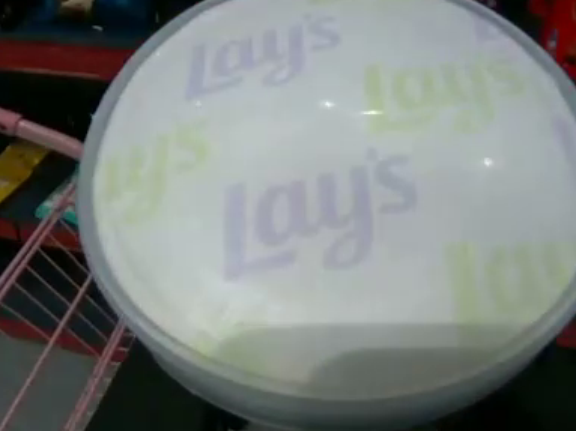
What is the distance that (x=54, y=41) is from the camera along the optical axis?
2.234ft

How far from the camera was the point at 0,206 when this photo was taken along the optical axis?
103.5cm

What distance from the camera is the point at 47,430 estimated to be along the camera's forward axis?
126.8cm

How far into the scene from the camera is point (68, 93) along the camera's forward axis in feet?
3.579

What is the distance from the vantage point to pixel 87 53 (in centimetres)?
66.2

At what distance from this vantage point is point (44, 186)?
1.060 metres

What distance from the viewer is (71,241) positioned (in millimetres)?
919
